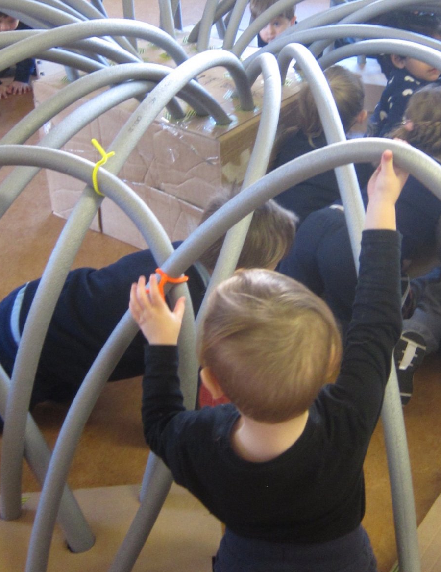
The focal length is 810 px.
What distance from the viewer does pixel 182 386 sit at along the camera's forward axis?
117 centimetres

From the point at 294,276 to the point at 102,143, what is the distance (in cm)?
76

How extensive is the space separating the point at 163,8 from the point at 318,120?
1.95 ft

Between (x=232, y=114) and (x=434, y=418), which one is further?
(x=232, y=114)

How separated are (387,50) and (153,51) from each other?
39.6 inches

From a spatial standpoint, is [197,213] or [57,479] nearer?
[57,479]

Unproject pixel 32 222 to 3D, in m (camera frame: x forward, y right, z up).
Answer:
(2.48, -0.57, 0.19)

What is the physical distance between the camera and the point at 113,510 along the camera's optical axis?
4.68 ft

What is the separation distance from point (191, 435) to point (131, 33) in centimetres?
89

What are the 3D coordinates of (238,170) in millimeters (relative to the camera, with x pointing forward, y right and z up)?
(2033, 46, 291)

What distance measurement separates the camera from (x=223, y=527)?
1.42 meters

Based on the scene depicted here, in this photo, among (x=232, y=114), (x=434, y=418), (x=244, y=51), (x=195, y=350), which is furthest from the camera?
(x=244, y=51)

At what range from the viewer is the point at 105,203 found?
2.34 meters

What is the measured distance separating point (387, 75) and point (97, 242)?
1071 millimetres

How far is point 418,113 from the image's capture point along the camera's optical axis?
1783 mm

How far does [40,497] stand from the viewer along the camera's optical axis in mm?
1267

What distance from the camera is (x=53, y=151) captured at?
114 cm

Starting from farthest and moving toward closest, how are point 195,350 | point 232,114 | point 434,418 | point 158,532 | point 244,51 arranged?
point 244,51, point 232,114, point 434,418, point 158,532, point 195,350

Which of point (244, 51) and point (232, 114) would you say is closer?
point (232, 114)

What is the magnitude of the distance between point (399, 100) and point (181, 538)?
4.75 feet

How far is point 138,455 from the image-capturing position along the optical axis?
5.44 feet

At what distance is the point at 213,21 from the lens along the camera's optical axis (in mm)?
2306

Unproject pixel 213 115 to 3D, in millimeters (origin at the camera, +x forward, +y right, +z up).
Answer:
(1960, -16, 415)
